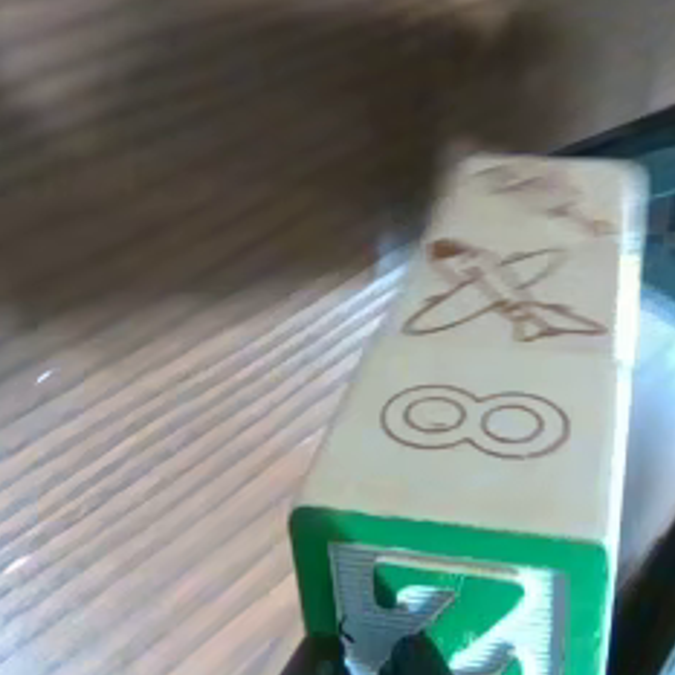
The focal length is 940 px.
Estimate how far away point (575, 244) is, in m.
0.131
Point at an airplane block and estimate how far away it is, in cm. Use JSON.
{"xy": [456, 517], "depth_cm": 8.8}
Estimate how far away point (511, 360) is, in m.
0.108
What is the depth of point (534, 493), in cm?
9.0
